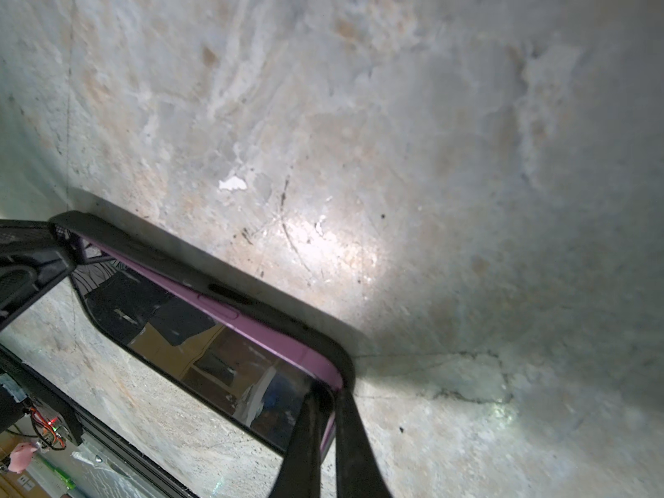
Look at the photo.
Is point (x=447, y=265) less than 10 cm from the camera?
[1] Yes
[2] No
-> [1]
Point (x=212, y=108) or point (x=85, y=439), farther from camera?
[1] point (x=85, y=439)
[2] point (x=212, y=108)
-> [1]
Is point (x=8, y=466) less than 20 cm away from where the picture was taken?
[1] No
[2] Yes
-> [1]
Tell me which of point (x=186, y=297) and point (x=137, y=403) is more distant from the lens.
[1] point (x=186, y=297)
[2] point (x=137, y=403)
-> [2]
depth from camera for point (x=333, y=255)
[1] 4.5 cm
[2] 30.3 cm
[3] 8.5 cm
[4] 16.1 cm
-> [3]
